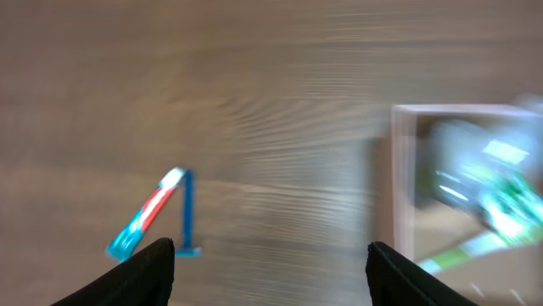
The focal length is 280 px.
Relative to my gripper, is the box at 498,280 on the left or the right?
I'd say right.

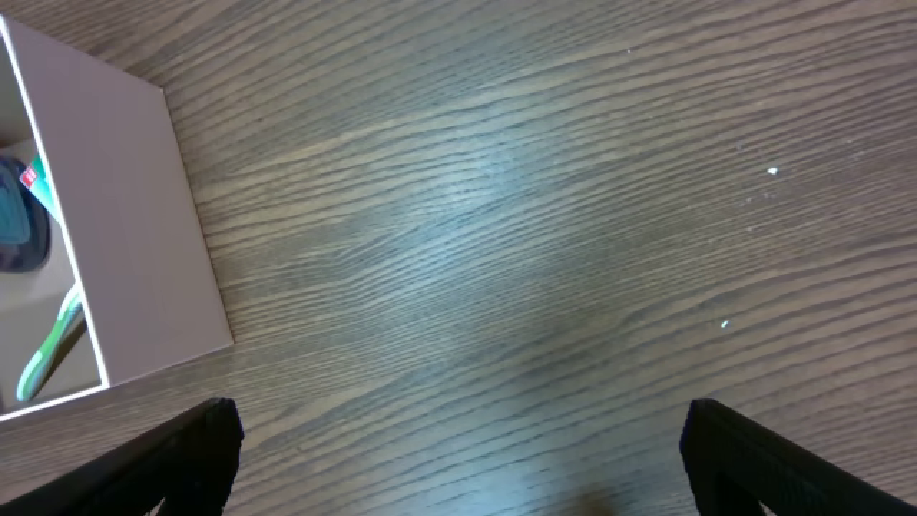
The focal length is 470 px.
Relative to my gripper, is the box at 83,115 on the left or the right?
I'd say left.

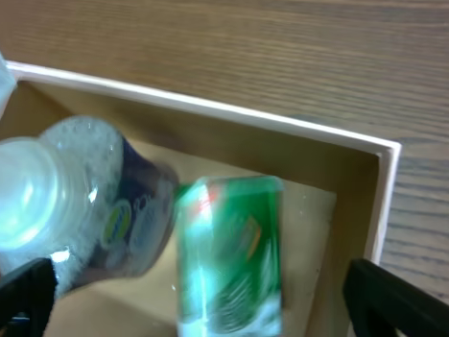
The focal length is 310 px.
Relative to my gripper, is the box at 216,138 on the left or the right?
I'd say right.

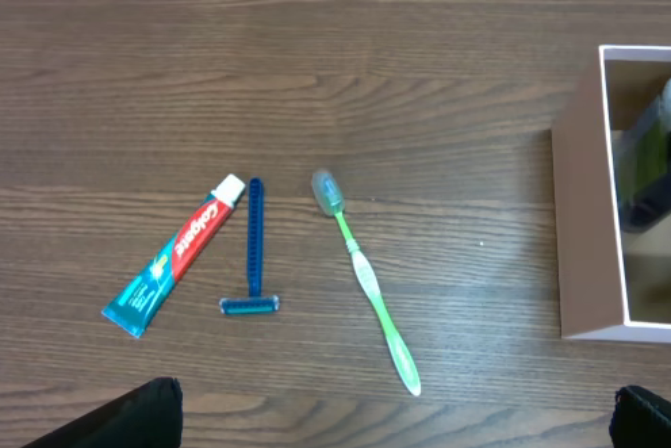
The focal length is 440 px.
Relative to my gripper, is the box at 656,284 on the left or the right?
I'd say right.

